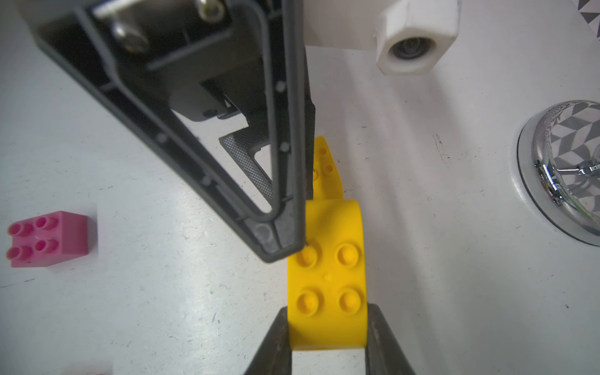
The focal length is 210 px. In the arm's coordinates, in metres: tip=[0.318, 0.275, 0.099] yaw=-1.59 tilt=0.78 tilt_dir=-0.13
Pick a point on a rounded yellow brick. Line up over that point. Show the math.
Rounded yellow brick: at (327, 282)
Spot straight below the gripper: (320, 315)
Error right in the image ≈ 0.000 m
Error up in the image ≈ 0.014 m
Image right, in the arm's axes = (cos(yaw), sin(yaw)) = (cos(-1.59), sin(-1.59)) = (-0.019, -1.000)
Image up, in the arm's axes = (-sin(yaw), cos(yaw)) = (1.000, -0.019)
Move = error right · image right + error up · image up = 0.000 · (-0.019, -1.000) + 0.014 · (1.000, -0.019) = (0.014, 0.000) m
Goal = tip + move = (0.318, 0.275) + (0.014, 0.000) = (0.332, 0.275) m
Distance to move = √(0.014² + 0.000²) = 0.014 m
Lined up already (within 0.02 m)? 0.014 < 0.02, so yes
